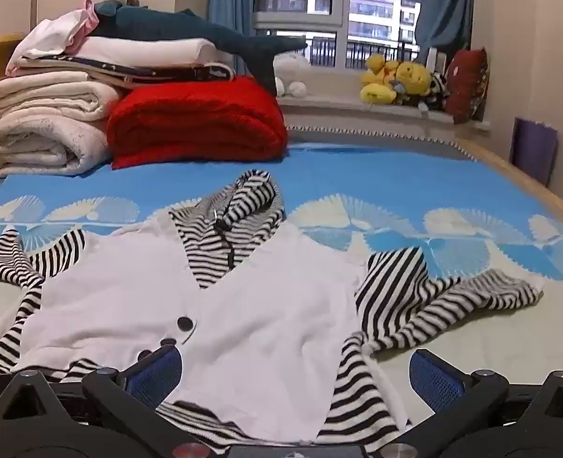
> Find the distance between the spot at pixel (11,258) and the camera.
55.1 cm
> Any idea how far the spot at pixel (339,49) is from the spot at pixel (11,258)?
222.5 cm
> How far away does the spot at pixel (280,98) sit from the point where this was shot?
146.2 cm
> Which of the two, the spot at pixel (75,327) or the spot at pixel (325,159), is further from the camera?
the spot at pixel (325,159)
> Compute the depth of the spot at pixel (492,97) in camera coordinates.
133.8 cm
